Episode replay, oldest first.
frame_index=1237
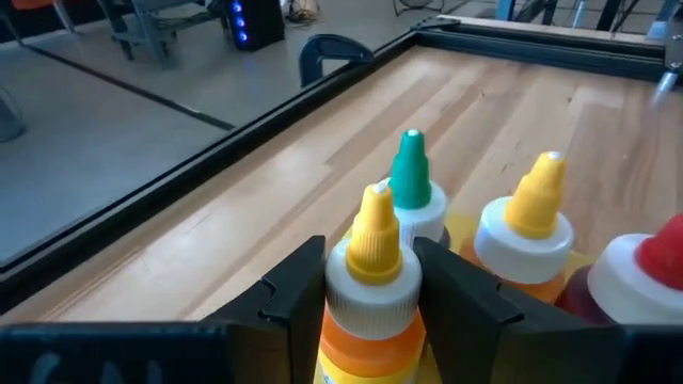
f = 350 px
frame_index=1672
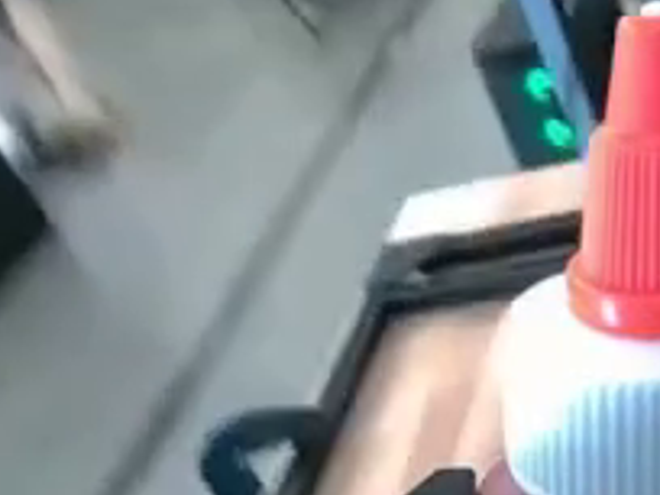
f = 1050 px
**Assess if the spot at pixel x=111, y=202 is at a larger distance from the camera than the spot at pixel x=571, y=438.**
yes

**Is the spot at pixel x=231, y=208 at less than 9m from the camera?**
yes

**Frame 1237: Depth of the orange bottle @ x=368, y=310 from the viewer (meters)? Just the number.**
0.087

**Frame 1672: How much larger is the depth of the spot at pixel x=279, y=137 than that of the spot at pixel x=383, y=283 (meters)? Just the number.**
3.030

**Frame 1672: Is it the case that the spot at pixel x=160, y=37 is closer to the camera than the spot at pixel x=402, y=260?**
no

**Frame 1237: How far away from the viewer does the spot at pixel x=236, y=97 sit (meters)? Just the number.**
2.513

